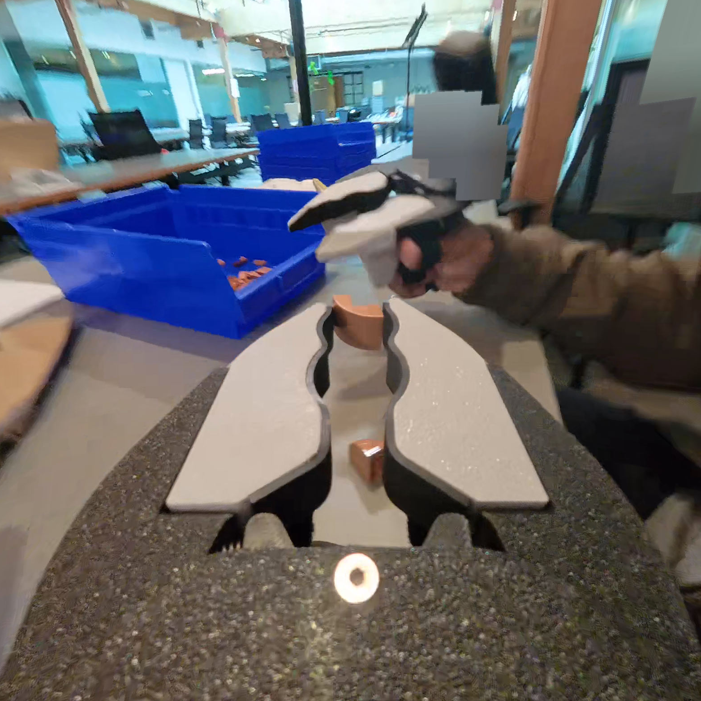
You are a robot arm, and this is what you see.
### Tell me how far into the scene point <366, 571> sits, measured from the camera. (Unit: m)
Close to 0.053 meters.

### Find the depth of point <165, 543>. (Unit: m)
Around 0.060 meters.

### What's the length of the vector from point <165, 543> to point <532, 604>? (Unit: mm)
I get 54 millimeters.

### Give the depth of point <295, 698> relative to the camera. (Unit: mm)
Looks like 42 millimeters.

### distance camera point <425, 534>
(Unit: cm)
I'd say 19.2 centimeters.

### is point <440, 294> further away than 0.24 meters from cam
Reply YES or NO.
YES

